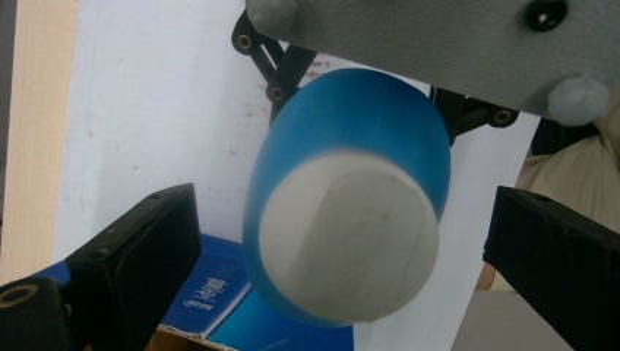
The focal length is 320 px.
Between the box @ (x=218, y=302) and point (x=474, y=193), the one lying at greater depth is point (x=474, y=193).
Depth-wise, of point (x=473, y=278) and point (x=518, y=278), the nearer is point (x=518, y=278).
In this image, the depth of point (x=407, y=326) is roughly 378 mm.
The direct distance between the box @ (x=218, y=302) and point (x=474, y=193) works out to 282 mm.
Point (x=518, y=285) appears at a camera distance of 82 mm.
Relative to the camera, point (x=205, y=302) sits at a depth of 255 mm.
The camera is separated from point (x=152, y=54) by 342 mm.
